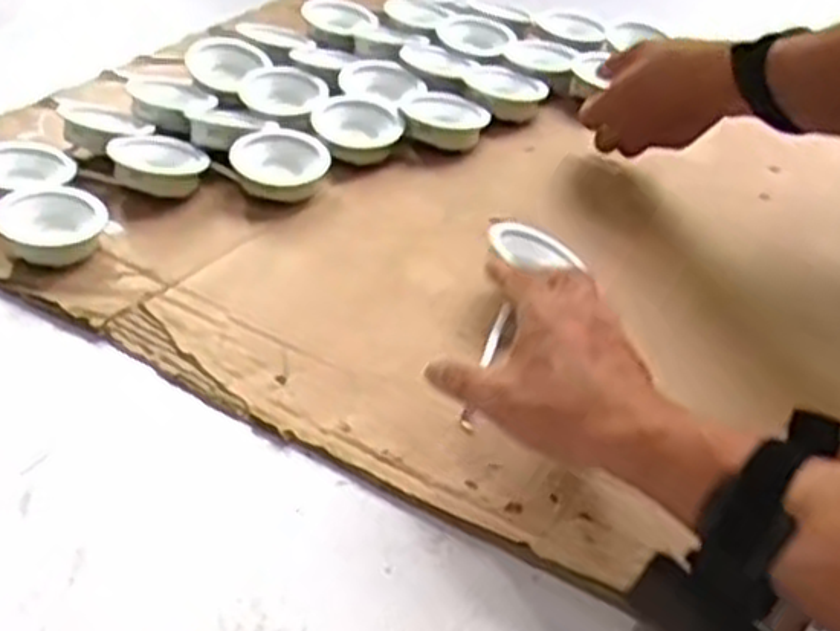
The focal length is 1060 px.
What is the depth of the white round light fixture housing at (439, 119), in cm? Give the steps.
Edges: (400, 104), (480, 136)
Physical size ≈ 7.1 cm
Size in the image = √((480 - 400)² + (136 - 104)²) = 86 px
Depth = focal length × physical size / size in the image = 1060 × 7.1 / 86 = 87.5 cm
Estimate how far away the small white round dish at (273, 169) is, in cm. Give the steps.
Edges: (229, 164), (331, 164)
Physical size ≈ 7.9 cm
Size in the image = 331 - 229 = 102 px
Depth = focal length × physical size / size in the image = 1060 × 7.9 / 102 = 82.1 cm
